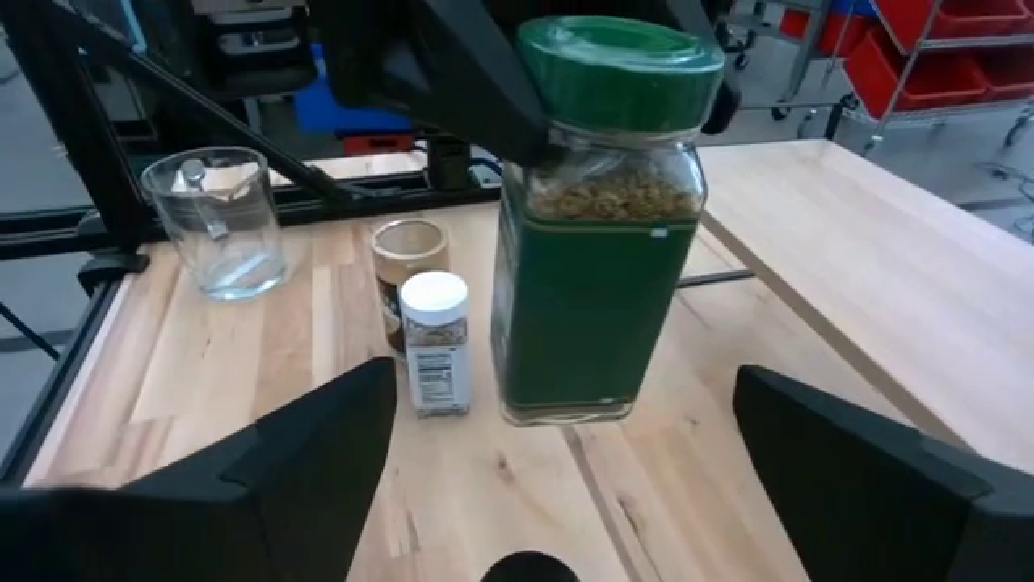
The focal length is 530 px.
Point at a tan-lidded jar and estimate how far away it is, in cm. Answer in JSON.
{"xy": [407, 241], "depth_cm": 41.0}
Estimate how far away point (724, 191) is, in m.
0.398
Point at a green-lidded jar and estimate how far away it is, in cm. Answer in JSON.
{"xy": [601, 209], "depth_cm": 11.4}
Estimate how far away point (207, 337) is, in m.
0.467
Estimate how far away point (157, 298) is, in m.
0.508
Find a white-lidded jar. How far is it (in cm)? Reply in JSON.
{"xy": [432, 296], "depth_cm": 34.8}
